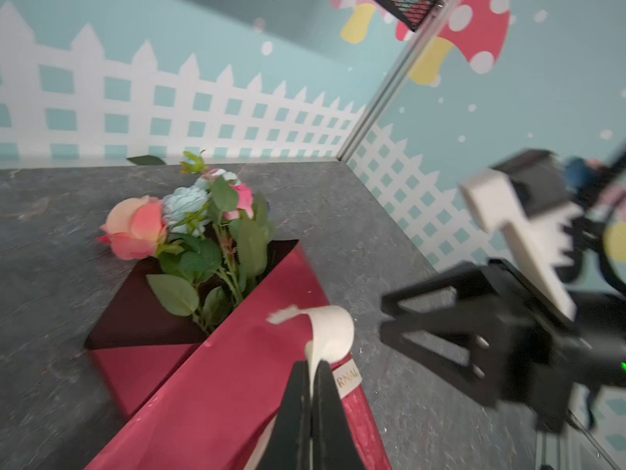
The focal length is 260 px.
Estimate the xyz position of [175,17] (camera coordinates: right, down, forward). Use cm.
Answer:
(-18.0, -26.6, 33.3)

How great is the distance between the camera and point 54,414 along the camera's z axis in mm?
217

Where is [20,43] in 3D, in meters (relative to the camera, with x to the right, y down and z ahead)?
(-0.311, -0.190, 0.271)

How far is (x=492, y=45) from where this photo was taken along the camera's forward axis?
0.557 meters

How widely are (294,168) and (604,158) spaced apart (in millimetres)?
600

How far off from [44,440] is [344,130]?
0.770m

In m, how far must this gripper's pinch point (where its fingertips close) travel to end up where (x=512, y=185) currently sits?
0.147

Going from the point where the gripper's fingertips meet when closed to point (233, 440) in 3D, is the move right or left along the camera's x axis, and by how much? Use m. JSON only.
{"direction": "left", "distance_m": 0.069}

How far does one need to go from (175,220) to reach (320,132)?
482mm

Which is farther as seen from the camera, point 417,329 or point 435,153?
point 435,153

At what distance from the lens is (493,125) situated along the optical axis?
58.2 cm

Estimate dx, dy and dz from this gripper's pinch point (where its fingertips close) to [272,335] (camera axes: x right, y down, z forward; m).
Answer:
(-0.042, 0.053, 0.190)

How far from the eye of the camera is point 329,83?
58.7 centimetres

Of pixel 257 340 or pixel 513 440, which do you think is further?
pixel 513 440

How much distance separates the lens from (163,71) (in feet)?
1.213

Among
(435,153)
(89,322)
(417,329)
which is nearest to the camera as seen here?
(417,329)

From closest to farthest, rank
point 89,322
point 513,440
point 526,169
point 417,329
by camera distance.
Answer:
point 526,169 → point 417,329 → point 89,322 → point 513,440

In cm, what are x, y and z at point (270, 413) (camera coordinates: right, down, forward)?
(-4.0, 15.8, 25.5)

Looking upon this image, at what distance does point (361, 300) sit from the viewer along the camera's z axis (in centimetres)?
47.8

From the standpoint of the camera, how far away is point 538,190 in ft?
0.481

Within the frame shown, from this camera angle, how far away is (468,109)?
607 mm

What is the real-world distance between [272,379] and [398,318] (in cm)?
14.8

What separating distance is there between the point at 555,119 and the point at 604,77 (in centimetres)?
8.3

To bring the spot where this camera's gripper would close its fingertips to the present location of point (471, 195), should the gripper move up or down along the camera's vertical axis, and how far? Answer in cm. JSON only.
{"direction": "up", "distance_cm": 7.0}

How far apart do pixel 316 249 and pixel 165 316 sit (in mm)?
274

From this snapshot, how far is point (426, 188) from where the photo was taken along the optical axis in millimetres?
706

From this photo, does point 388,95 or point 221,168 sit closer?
point 221,168
